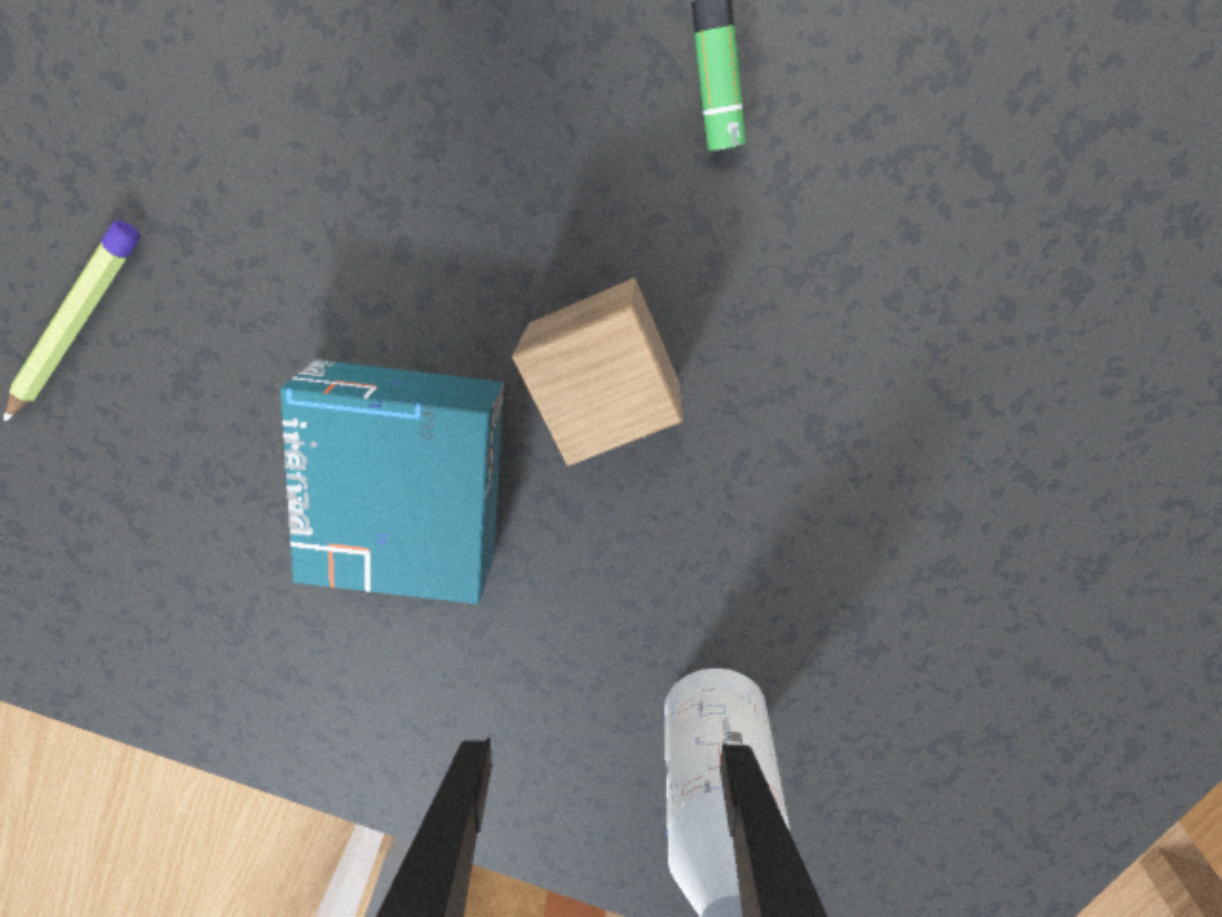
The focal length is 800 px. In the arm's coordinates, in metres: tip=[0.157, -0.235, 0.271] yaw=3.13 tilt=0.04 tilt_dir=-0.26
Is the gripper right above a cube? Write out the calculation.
Cube: at (600, 373)
Spot straight below the gripper: (628, 401)
Offset right in the image ~ -0.011 m
Offset up in the image ~ 0.011 m
Image right, in the arm's axes = (cos(yaw), sin(yaw)) = (cos(3.13), sin(3.13)) = (-1.000, 0.012)
Image up, in the arm's axes = (-sin(yaw), cos(yaw)) = (-0.012, -1.000)
Move = offset right * image right + offset up * image up = -0.011 * (-1.000, 0.012) + 0.011 * (-0.012, -1.000) = (0.011, -0.011) m
New position = tip + move = (0.157, -0.235) + (0.011, -0.011) = (0.168, -0.246) m
Distance to move = sqrt(0.011**2 + (-0.011)**2) = 0.016 m
Lined up (within 0.02 m)? 0.016 < 0.02, so yes
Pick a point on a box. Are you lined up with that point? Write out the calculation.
Box: at (392, 480)
Spot straight below the gripper: (628, 401)
Offset right in the image ~ -0.098 m
Offset up in the image ~ -0.042 m
Image right, in the arm's axes = (cos(yaw), sin(yaw)) = (cos(3.13), sin(3.13)) = (-1.000, 0.012)
Image up, in the arm's axes = (-sin(yaw), cos(yaw)) = (-0.012, -1.000)
Move = offset right * image right + offset up * image up = -0.098 * (-1.000, 0.012) + (-0.042) * (-0.012, -1.000) = (0.099, 0.041) m
New position = tip + move = (0.157, -0.235) + (0.099, 0.041) = (0.256, -0.194) m
Distance to move = sqrt(0.099**2 + 0.041**2) = 0.107 m
Lined up (within 0.02 m)? 0.107 >= 0.02, so no
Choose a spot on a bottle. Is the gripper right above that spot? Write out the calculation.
Bottle: at (695, 780)
Spot straight below the gripper: (628, 401)
Offset right in the image ~ 0.034 m
Offset up in the image ~ -0.170 m
Image right, in the arm's axes = (cos(yaw), sin(yaw)) = (cos(3.13), sin(3.13)) = (-1.000, 0.012)
Image up, in the arm's axes = (-sin(yaw), cos(yaw)) = (-0.012, -1.000)
Move = offset right * image right + offset up * image up = 0.034 * (-1.000, 0.012) + (-0.170) * (-0.012, -1.000) = (-0.032, 0.170) m
New position = tip + move = (0.157, -0.235) + (-0.032, 0.170) = (0.125, -0.065) m
Distance to move = sqrt((-0.032)**2 + 0.170**2) = 0.173 m
Lined up (within 0.02 m)? 0.173 >= 0.02, so no
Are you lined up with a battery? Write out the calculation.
Battery: at (718, 73)
Spot straight below the gripper: (628, 401)
Offset right in the image ~ 0.029 m
Offset up in the image ~ 0.113 m
Image right, in the arm's axes = (cos(yaw), sin(yaw)) = (cos(3.13), sin(3.13)) = (-1.000, 0.012)
Image up, in the arm's axes = (-sin(yaw), cos(yaw)) = (-0.012, -1.000)
Move = offset right * image right + offset up * image up = 0.029 * (-1.000, 0.012) + 0.113 * (-0.012, -1.000) = (-0.030, -0.113) m
New position = tip + move = (0.157, -0.235) + (-0.030, -0.113) = (0.127, -0.348) m
Distance to move = sqrt((-0.030)**2 + (-0.113)**2) = 0.117 m
Lined up (within 0.02 m)? 0.117 >= 0.02, so no
